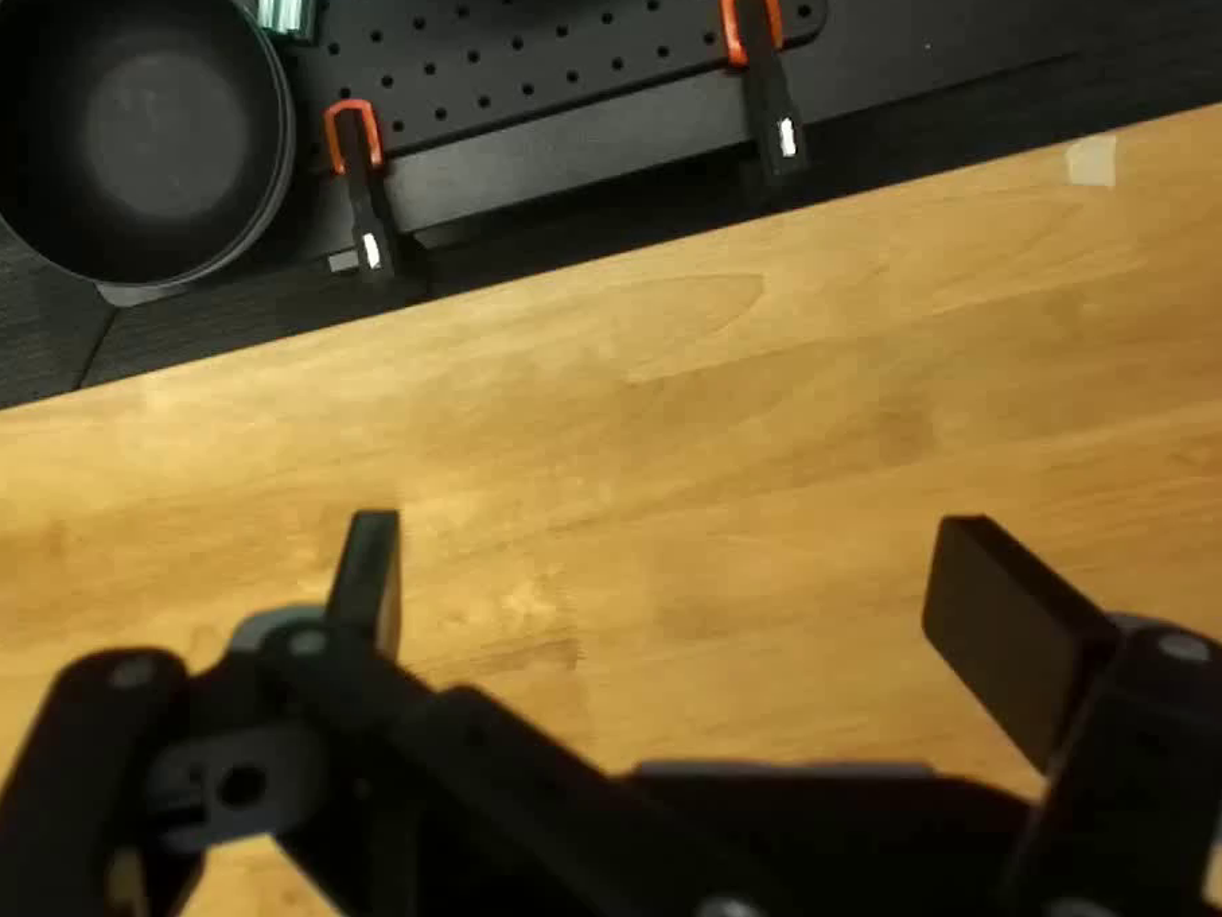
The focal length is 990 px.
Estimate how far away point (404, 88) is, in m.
0.564
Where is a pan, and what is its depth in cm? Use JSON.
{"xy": [148, 123], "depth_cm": 57.9}
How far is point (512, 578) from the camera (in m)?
0.574
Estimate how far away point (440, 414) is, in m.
0.567
